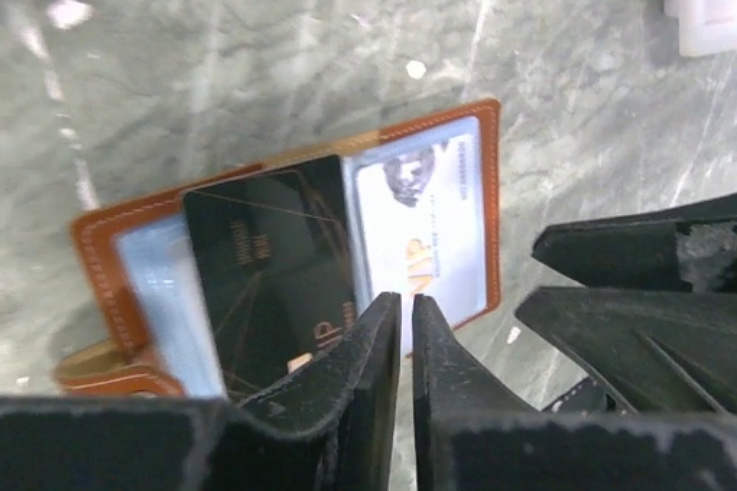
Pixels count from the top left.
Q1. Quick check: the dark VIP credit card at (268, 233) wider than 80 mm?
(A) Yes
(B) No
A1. B

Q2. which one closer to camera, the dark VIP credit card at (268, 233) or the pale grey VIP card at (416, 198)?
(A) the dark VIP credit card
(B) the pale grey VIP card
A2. A

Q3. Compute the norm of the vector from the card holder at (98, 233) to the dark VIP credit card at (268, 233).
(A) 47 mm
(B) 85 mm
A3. A

